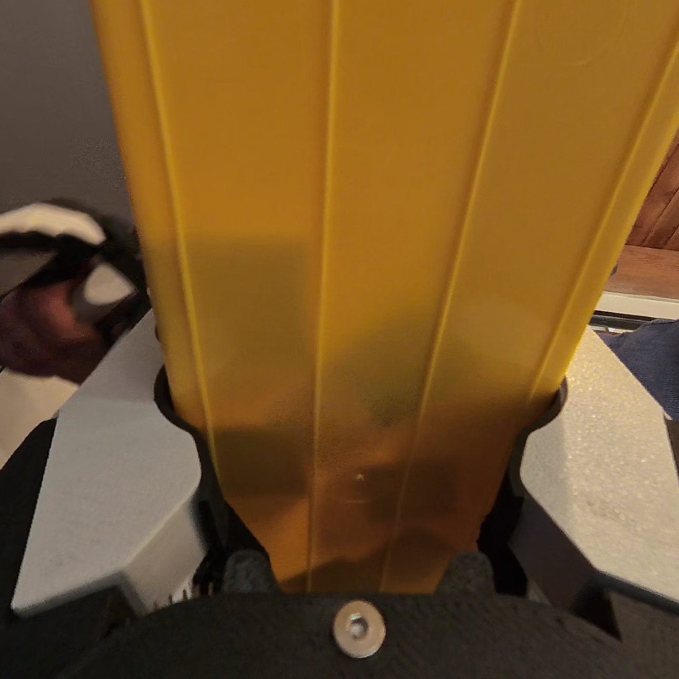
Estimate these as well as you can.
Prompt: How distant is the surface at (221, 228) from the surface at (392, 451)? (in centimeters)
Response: 5.9 centimeters

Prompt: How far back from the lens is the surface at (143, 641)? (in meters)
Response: 0.050 meters

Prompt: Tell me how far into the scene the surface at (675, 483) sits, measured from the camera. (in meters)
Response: 0.067 meters

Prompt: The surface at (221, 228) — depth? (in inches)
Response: 2.7 inches

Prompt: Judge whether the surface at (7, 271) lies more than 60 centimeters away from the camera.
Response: nope

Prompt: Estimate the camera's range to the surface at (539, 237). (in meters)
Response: 0.067 meters

